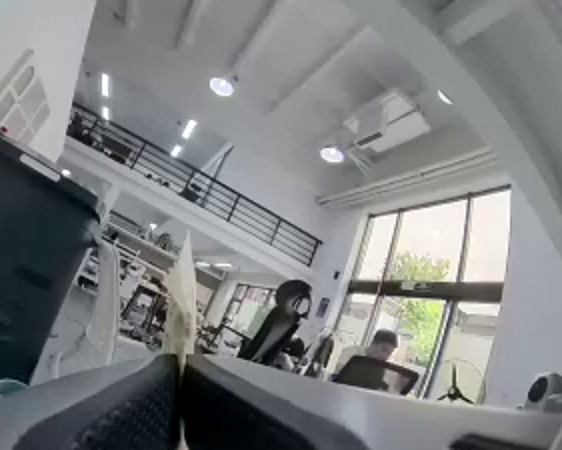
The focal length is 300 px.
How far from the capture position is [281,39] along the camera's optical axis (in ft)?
16.786

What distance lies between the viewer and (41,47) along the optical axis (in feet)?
5.038

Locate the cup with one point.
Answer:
(9,391)

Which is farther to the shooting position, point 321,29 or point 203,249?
point 203,249

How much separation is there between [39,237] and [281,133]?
6746 mm

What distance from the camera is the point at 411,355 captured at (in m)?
4.972

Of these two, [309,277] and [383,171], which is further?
[309,277]

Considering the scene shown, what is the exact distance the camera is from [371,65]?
5.146 metres

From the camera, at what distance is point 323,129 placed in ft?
22.198

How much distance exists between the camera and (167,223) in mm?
5907

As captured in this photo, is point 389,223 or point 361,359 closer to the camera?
point 361,359

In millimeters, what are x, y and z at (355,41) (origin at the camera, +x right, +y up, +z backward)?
(1388, 3015, -4752)

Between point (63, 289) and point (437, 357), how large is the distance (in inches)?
204.49

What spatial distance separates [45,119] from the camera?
2114 mm

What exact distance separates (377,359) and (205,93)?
19.642 feet

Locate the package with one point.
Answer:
[181,299]

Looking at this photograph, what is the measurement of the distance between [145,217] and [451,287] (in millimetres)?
5707

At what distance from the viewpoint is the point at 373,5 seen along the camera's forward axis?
1.248 metres

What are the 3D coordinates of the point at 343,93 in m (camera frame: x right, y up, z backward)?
(1.297, 2.527, -5.795)
